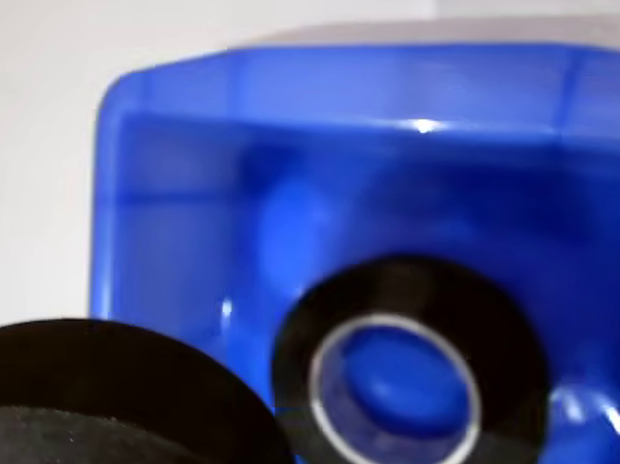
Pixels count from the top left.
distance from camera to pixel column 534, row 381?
Looks like 13.2 centimetres.
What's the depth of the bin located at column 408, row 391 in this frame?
Approximately 14.5 centimetres.
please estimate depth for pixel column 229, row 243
Approximately 15.7 centimetres.
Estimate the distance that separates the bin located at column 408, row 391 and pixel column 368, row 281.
Just about 3.3 centimetres.
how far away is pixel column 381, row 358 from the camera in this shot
Pixel column 381, row 358 sits about 14.7 centimetres away.
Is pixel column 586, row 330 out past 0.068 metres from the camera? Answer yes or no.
Yes.
